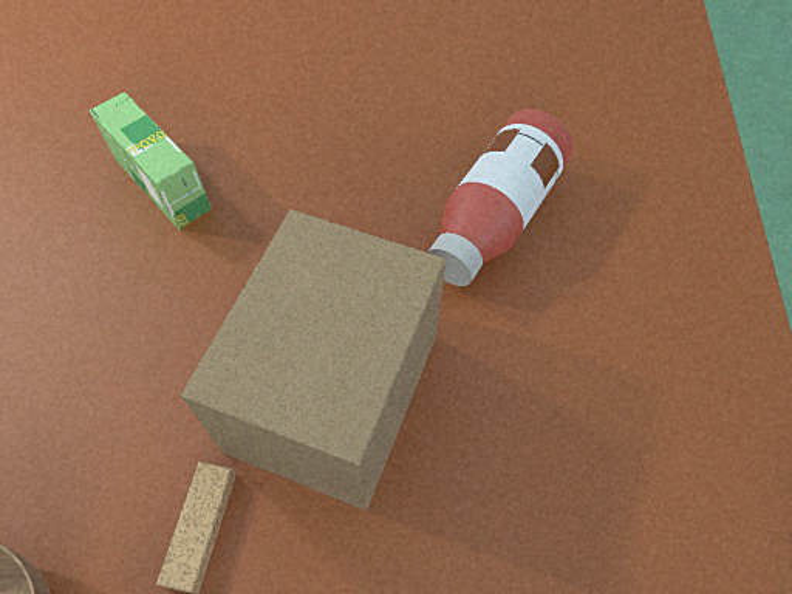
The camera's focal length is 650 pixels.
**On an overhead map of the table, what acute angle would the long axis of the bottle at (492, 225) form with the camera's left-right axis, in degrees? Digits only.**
58

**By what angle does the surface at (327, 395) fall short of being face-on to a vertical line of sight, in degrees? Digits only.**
0

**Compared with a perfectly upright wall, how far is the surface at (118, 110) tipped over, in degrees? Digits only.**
90

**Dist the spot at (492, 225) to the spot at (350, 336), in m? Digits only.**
0.125

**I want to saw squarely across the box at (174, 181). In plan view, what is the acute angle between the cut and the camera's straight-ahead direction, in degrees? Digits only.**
48

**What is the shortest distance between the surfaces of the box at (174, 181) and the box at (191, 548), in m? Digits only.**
0.156

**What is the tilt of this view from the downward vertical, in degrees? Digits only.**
30

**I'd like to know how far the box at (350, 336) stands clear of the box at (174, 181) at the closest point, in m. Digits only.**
0.092

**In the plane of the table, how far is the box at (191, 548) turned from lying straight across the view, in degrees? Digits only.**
79

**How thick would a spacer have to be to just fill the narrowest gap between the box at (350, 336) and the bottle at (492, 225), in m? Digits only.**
0.031

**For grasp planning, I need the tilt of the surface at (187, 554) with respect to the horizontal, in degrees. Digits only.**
0

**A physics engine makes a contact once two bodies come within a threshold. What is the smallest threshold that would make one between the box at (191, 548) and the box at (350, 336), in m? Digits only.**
0.007

